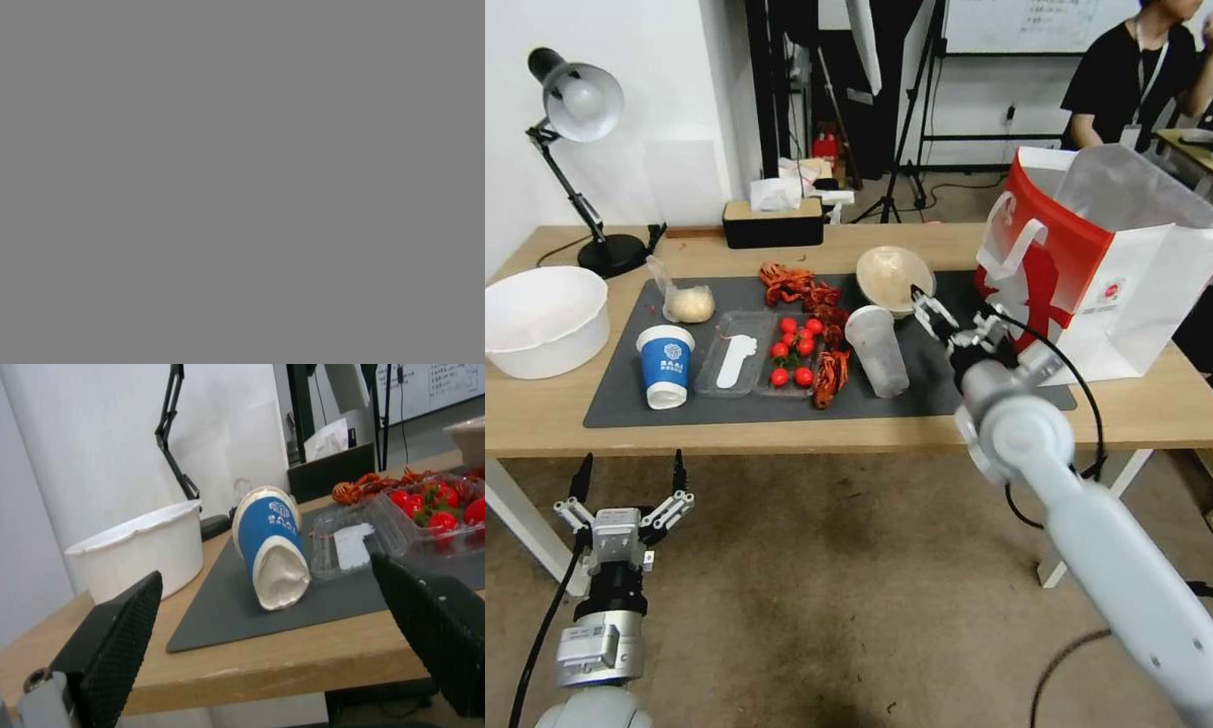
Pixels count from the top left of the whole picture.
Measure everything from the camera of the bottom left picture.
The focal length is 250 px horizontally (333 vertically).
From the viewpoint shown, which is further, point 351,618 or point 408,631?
point 351,618

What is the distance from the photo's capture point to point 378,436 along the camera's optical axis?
7.842 ft

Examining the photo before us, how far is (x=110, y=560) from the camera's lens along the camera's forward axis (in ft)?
1.170

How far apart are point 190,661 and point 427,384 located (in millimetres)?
2889

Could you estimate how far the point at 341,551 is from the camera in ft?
1.095

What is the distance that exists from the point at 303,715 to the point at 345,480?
754mm

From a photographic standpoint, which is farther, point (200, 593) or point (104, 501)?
point (104, 501)

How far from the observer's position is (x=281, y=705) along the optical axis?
1.046 meters

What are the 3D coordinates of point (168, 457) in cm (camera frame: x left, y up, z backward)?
(22.9, 20.7, -79.5)

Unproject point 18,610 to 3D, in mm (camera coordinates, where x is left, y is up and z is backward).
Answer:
(727, -157, -819)

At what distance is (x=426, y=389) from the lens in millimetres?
2261

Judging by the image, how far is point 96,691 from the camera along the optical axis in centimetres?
7.1

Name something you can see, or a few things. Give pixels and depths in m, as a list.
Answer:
- blue-white paper cup (270, 540): 0.252 m
- large white bowl (145, 550): 0.363 m

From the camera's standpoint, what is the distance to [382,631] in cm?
19.8

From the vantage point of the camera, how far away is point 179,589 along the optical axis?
0.419 meters

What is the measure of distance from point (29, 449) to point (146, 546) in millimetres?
950

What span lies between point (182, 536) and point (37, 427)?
36.26 inches

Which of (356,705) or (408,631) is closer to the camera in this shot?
(408,631)
